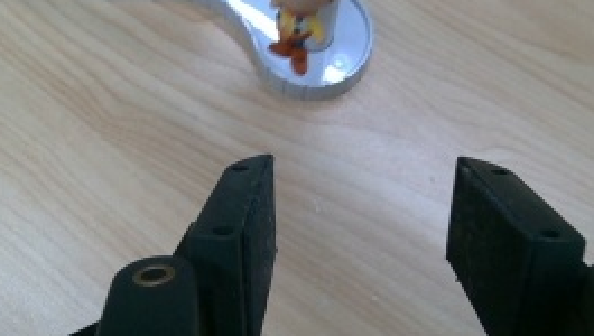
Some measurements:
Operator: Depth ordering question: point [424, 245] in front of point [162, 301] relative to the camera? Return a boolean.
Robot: false
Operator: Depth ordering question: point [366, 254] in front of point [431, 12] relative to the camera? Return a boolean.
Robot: true
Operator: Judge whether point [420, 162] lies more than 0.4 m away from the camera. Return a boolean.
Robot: false
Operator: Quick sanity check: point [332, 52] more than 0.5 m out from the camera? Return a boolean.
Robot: false
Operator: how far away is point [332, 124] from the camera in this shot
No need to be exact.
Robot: Roughly 0.24 m.
